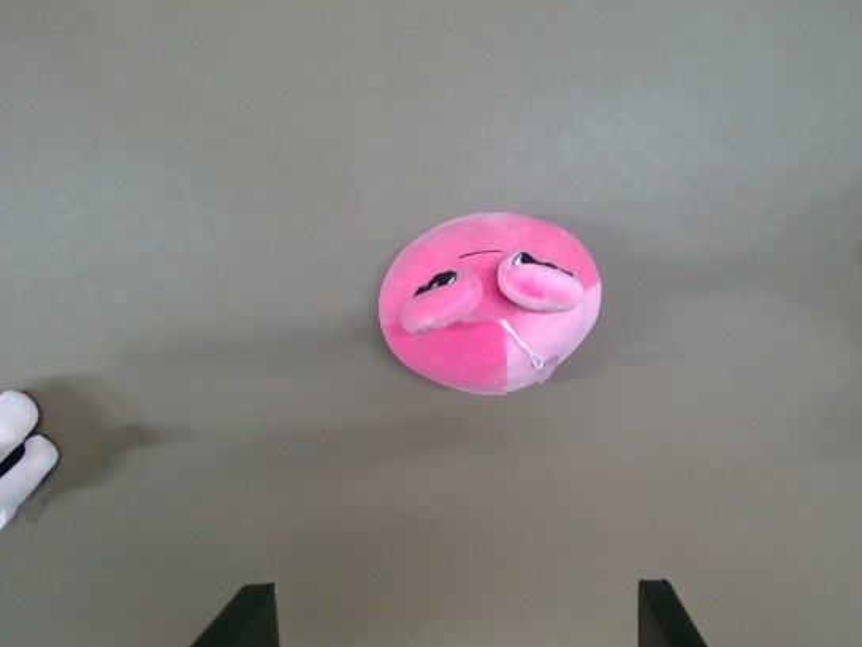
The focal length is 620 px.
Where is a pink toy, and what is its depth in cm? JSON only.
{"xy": [492, 303], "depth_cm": 45.2}
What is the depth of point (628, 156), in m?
0.57
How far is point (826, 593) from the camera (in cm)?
65.9
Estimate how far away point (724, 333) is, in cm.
60.1
